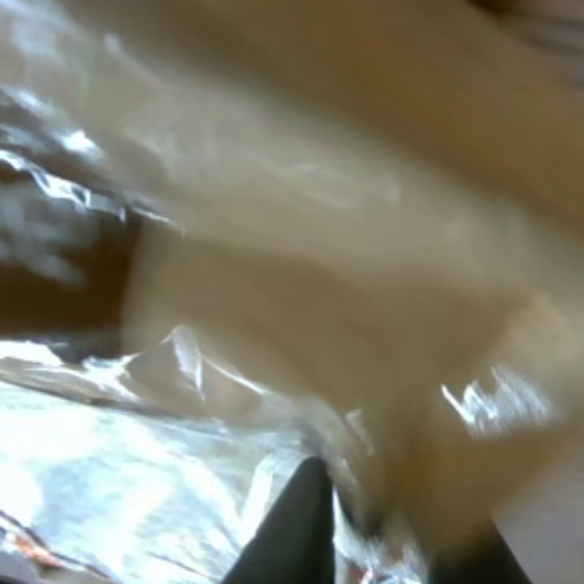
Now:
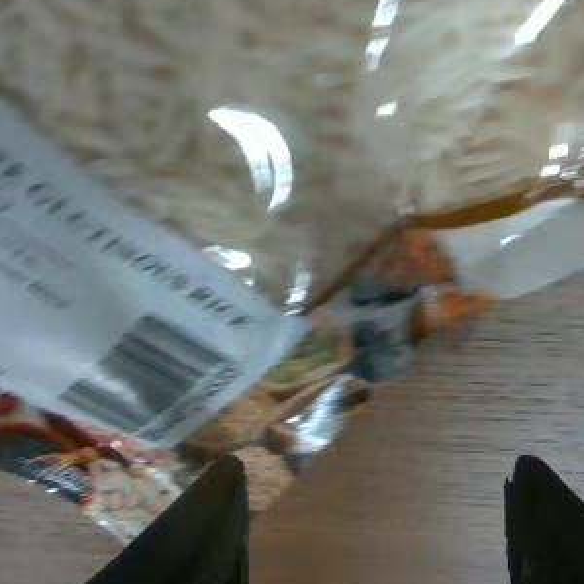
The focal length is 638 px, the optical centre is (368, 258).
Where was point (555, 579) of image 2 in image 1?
on the gripper
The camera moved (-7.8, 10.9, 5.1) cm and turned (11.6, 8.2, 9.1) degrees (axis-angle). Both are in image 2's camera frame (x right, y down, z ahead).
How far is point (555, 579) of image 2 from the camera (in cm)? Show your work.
Same point in image 1: it moves with the camera, so can't triangulate
Depth by eye ≈ 7.1 cm
